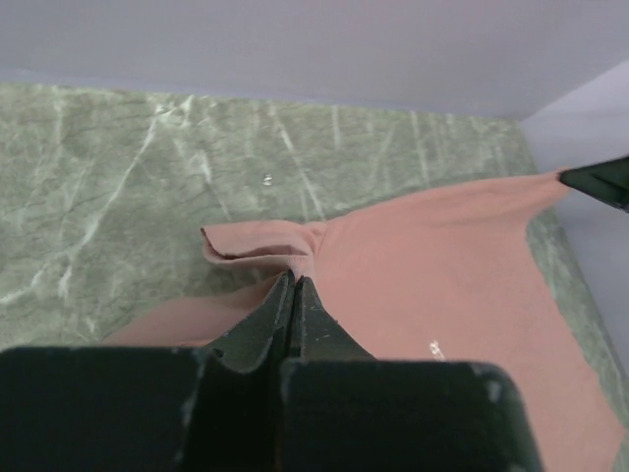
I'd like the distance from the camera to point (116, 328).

Approximately 263 millimetres

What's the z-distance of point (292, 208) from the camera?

Approximately 378 millimetres

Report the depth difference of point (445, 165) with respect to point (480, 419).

Approximately 524 millimetres

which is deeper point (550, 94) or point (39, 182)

Point (550, 94)

